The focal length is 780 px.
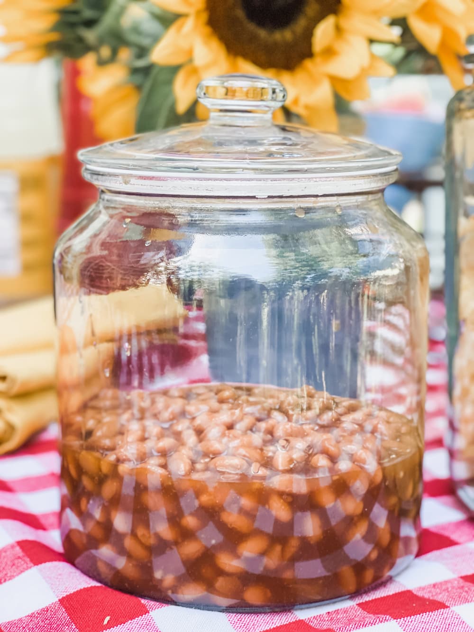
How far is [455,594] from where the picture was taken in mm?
480

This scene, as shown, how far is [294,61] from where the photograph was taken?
608 mm

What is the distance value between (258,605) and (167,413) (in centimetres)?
13

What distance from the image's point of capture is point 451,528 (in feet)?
1.89

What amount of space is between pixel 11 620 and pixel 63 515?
0.09 meters

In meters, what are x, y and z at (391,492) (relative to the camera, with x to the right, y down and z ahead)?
(0.10, 0.11, 0.49)

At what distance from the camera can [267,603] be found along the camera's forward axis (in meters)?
0.46

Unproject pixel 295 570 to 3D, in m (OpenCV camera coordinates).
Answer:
(0.03, 0.15, 0.46)

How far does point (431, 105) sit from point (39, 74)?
58 centimetres

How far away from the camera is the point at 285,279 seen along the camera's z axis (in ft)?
1.53

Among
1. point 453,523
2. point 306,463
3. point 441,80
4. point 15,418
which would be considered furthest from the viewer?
point 441,80

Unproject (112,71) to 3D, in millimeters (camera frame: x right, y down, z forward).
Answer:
(-121, -237, 757)

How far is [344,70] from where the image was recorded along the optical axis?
0.59 m

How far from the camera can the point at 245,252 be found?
1.53 ft

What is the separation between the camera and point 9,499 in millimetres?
604

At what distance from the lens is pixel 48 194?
1092 mm

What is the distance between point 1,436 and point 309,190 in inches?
15.2

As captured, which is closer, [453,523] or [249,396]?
[249,396]

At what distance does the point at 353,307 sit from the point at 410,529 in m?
0.15

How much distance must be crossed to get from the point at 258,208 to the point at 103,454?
18 centimetres

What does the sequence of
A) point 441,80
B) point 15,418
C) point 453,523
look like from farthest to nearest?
point 441,80
point 15,418
point 453,523

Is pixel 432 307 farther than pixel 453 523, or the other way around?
pixel 432 307

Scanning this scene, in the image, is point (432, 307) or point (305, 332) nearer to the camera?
point (305, 332)
